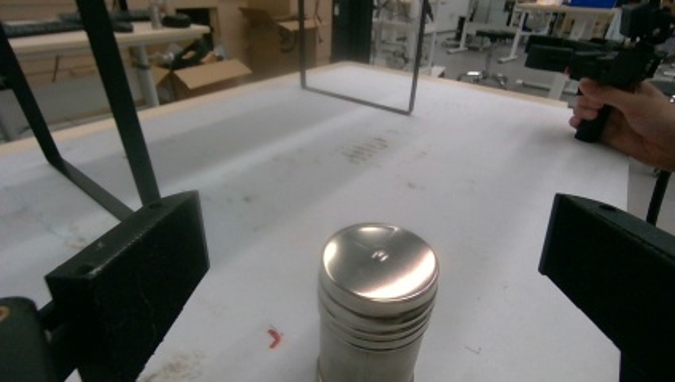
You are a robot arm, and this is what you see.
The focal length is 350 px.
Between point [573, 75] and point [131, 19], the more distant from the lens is point [131, 19].
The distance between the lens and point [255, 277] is 21.5cm.
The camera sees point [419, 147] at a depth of 39.0cm.
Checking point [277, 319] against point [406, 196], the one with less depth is point [277, 319].
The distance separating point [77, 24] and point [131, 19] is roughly 24.8cm.
